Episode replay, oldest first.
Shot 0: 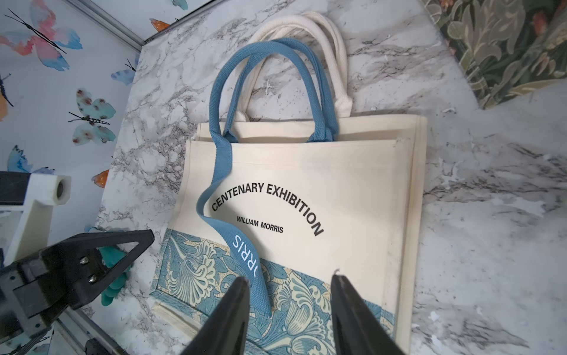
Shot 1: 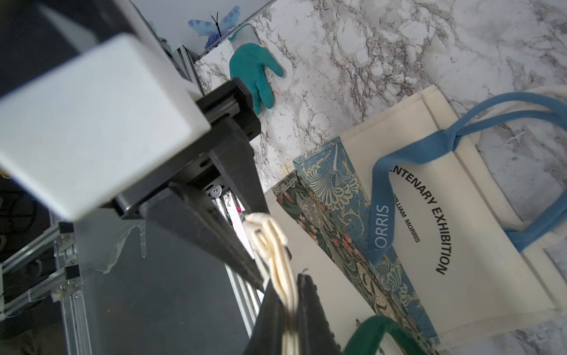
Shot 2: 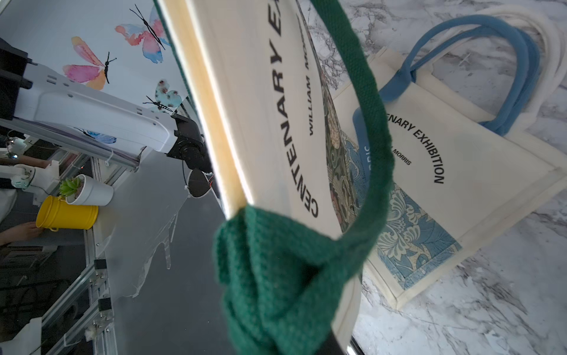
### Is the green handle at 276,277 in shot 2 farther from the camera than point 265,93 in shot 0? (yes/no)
No

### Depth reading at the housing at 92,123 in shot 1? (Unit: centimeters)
4.0 cm

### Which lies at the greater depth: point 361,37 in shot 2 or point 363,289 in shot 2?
Point 361,37 in shot 2

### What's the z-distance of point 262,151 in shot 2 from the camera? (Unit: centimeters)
6.1 cm

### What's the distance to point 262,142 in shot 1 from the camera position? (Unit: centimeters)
44.3 cm

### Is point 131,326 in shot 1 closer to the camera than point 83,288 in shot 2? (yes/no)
Yes

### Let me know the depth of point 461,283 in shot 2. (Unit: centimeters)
28.9 cm

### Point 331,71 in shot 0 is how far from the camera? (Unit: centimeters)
26.3 cm

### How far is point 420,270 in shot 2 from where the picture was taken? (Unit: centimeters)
29.5 cm

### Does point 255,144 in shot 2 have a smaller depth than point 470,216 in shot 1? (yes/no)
Yes

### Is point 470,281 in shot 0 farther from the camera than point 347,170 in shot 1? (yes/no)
No

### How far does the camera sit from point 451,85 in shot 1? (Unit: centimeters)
36.0 cm

